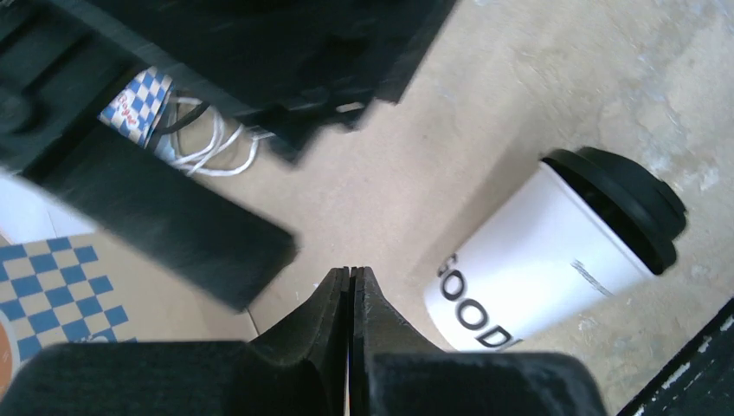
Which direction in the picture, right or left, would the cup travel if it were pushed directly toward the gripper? left
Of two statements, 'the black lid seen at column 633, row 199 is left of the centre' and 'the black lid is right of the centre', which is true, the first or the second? the second
